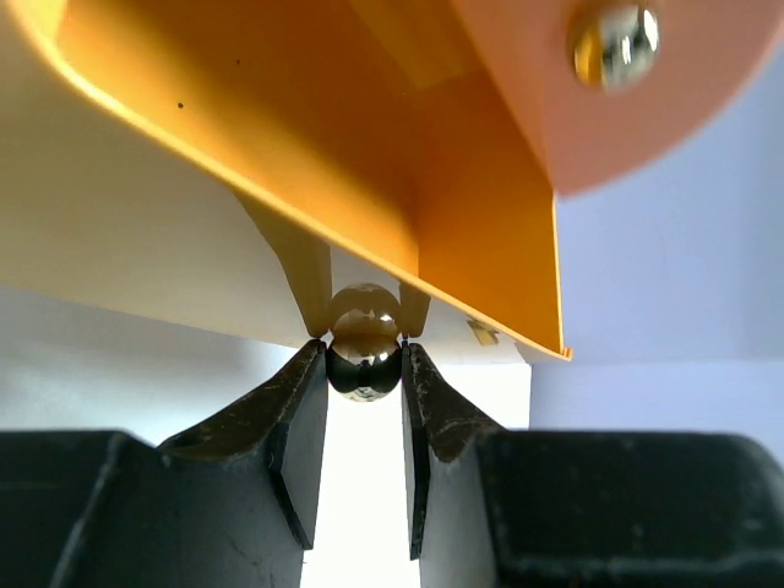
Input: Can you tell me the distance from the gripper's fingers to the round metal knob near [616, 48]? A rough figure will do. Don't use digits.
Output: eleven centimetres
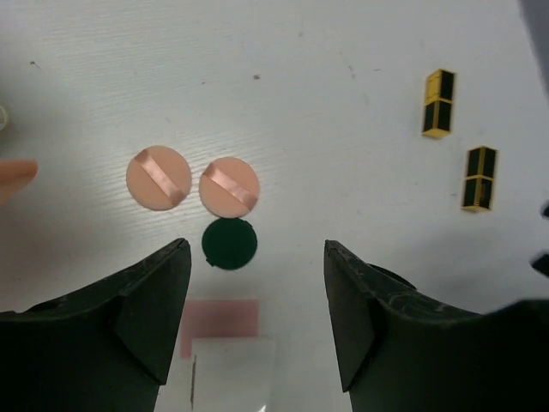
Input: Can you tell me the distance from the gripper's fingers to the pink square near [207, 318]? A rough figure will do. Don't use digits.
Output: nineteen centimetres
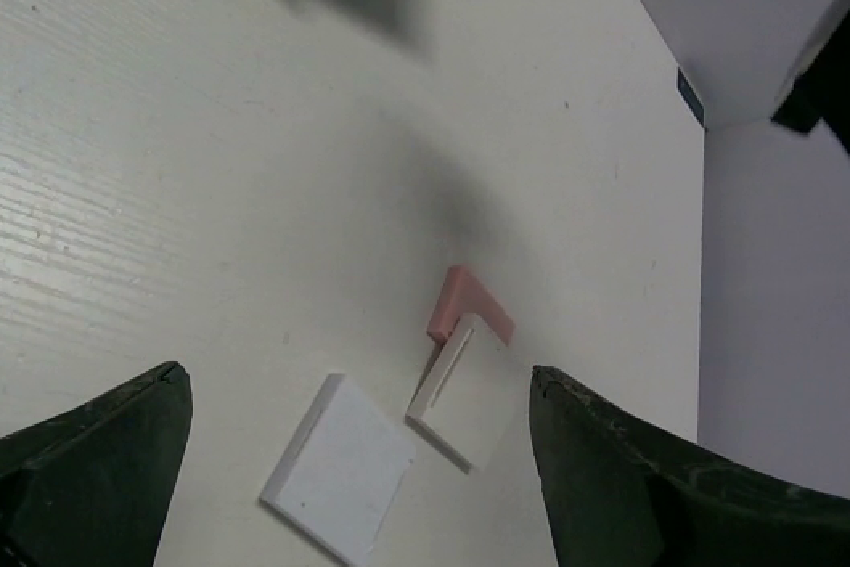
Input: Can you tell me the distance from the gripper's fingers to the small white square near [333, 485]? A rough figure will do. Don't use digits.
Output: nineteen centimetres
